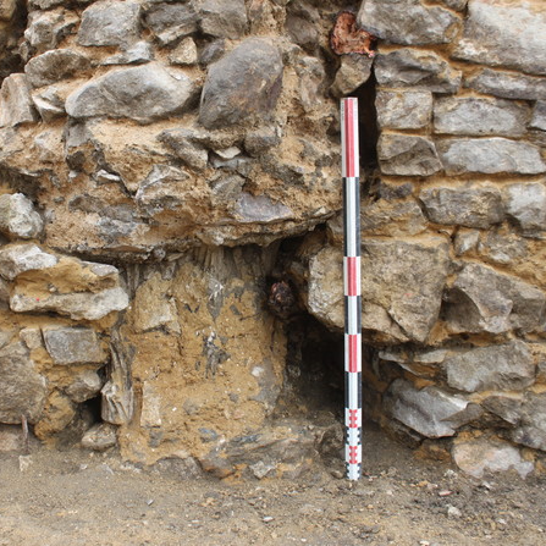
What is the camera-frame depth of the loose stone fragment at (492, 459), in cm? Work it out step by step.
Edges: (454, 463), (531, 461)
Real span parallel to the image plane ~ 36.3 cm
Span in the image = sqrt((531 - 454)**2 + (463 - 461)**2) = 77 px
Focal length ~ 560 px
Depth = focal length * real span / span in the image = 560 * 36.3 / 77 = 264.0 cm
